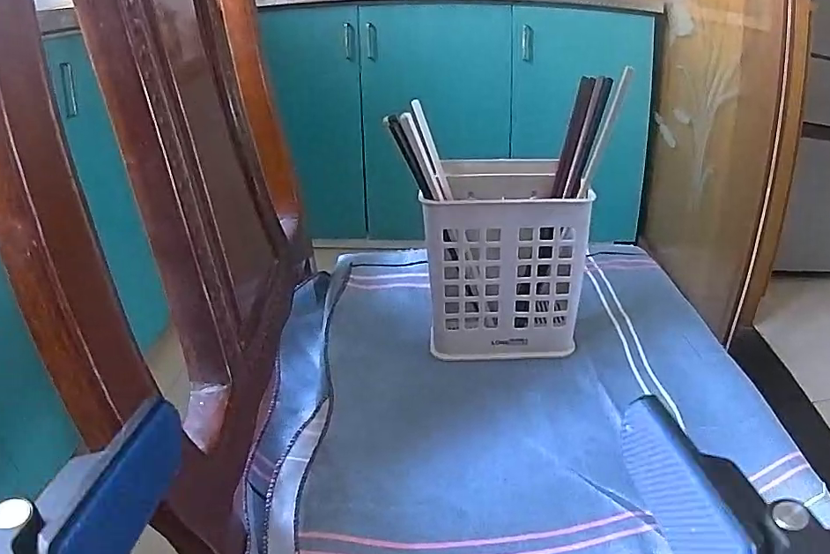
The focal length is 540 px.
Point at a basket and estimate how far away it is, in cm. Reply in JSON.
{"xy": [507, 252], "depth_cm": 44.8}
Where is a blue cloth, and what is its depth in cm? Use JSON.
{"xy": [439, 515], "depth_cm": 33.1}
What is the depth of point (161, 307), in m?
1.21
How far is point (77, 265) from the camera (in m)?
0.19
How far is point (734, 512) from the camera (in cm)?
6.6
